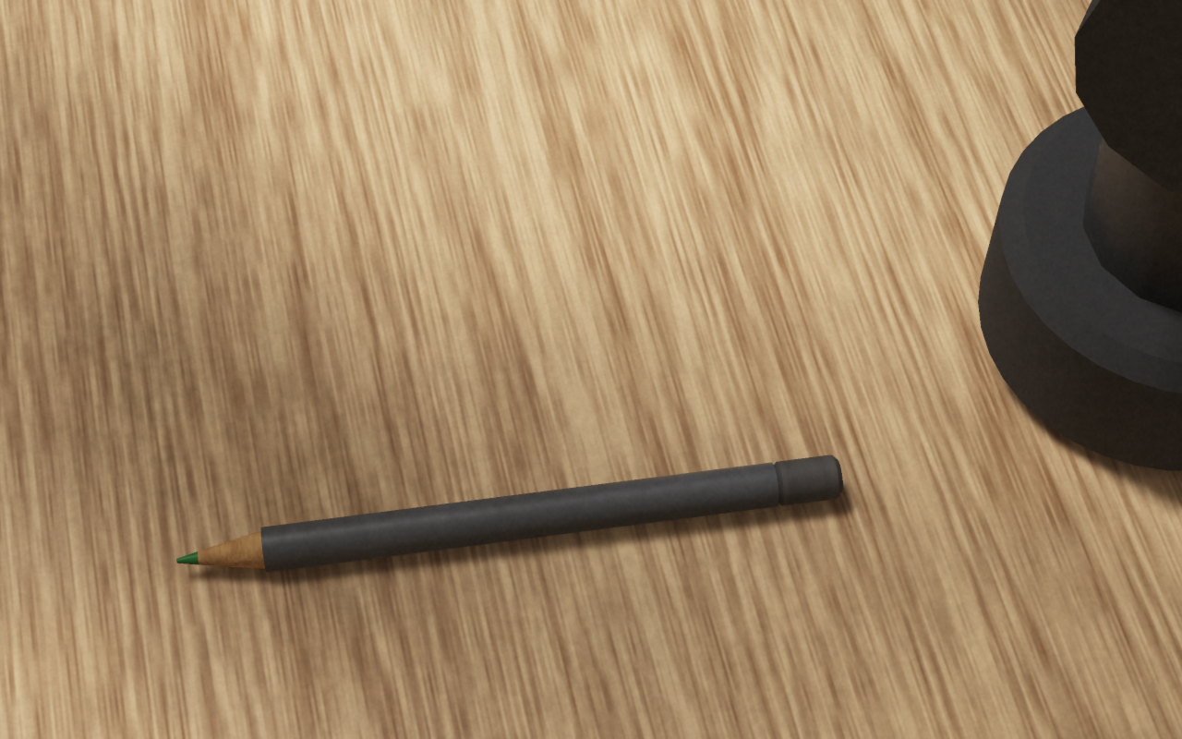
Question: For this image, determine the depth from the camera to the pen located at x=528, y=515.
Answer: approximately 41.4 centimeters

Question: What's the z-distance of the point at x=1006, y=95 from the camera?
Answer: approximately 48.3 centimeters

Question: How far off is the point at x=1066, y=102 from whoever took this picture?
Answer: approximately 48.2 centimeters

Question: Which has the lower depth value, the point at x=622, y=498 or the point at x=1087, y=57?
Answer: the point at x=1087, y=57

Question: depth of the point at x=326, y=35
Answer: approximately 49.2 centimeters

